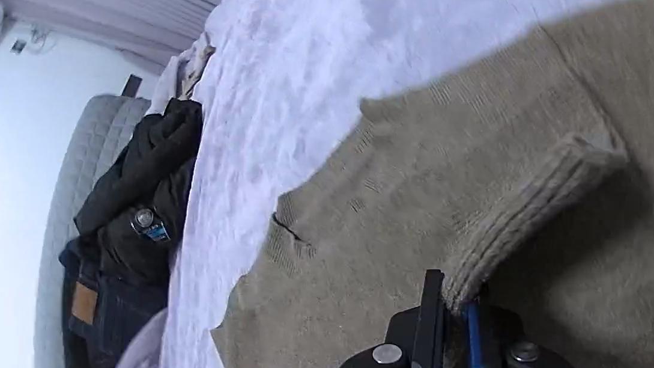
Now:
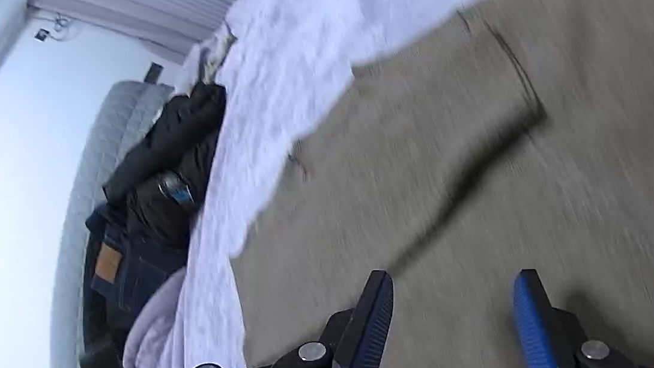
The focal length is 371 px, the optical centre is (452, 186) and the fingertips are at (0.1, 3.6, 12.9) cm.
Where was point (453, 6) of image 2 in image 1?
[523, 16]
